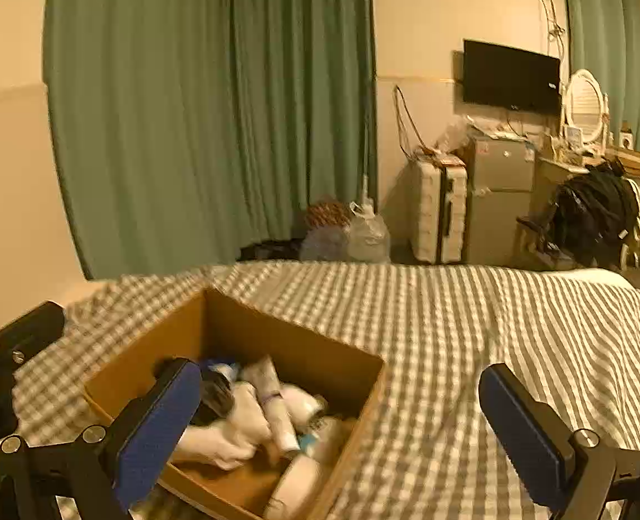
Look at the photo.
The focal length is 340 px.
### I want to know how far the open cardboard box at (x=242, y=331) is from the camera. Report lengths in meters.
Somewhere near 0.388m.

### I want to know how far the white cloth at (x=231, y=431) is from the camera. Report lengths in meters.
Somewhere near 0.303m.

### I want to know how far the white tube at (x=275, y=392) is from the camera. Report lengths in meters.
Somewhere near 0.337m.

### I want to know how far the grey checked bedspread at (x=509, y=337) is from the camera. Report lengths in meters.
Somewhere near 0.436m.

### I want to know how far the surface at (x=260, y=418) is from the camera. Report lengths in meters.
Somewhere near 0.314m.

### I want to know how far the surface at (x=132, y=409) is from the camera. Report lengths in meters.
Somewhere near 0.077m.

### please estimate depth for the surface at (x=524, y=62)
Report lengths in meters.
It's roughly 1.835m from the lens.

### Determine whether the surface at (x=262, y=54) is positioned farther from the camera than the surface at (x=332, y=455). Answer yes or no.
Yes

